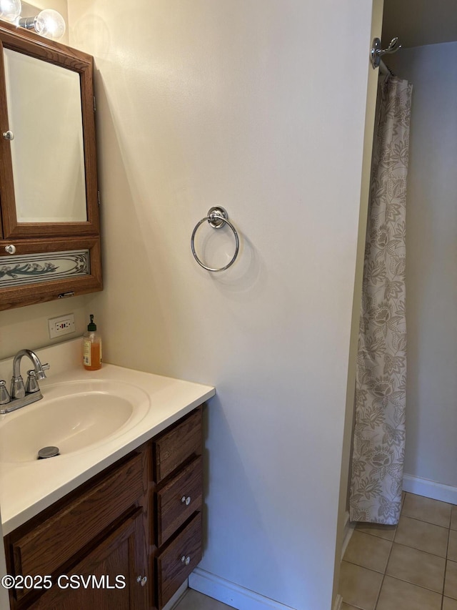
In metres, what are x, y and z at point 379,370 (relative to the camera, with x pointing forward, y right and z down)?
(2.01, 0.69, 0.30)

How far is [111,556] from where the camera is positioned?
117 cm

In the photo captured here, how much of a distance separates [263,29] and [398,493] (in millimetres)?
1950

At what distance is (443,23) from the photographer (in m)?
1.75

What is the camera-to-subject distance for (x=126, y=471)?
120cm

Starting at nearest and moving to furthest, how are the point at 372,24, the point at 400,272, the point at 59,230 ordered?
1. the point at 372,24
2. the point at 59,230
3. the point at 400,272

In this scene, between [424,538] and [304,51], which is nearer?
[304,51]

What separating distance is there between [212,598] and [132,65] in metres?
1.94

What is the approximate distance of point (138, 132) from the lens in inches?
59.7

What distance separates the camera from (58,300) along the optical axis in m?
1.65

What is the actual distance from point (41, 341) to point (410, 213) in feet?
5.70

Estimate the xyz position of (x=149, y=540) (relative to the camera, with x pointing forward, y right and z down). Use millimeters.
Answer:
(1330, -237, 708)

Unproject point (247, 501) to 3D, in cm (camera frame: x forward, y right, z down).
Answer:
(156, 7, 69)

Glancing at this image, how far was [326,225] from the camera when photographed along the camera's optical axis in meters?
1.29

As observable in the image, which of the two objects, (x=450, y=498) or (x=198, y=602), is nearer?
(x=198, y=602)

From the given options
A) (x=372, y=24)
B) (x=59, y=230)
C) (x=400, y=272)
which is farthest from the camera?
(x=400, y=272)

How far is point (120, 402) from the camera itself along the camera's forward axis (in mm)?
1478

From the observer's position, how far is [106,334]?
175 centimetres

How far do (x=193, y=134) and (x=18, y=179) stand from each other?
1.81 ft

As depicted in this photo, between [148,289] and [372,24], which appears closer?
[372,24]

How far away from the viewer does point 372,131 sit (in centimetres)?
128

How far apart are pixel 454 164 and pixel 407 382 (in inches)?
41.9

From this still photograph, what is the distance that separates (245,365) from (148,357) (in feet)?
1.30
